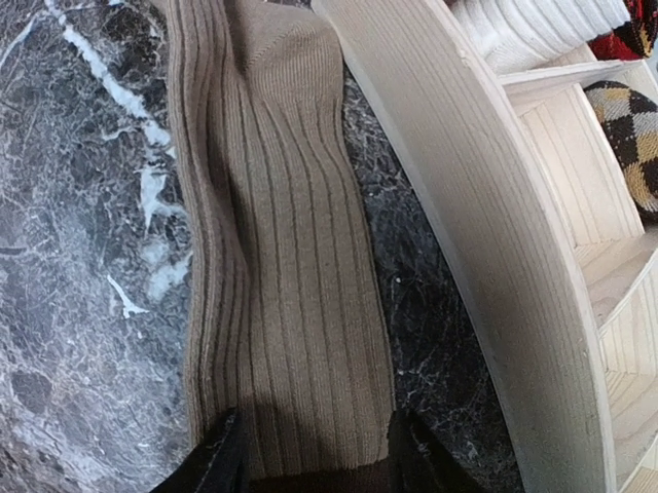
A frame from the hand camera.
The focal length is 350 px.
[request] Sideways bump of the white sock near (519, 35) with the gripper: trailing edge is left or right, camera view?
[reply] left
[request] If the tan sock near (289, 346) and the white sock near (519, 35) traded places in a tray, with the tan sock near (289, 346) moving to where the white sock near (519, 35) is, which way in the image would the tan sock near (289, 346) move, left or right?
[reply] right
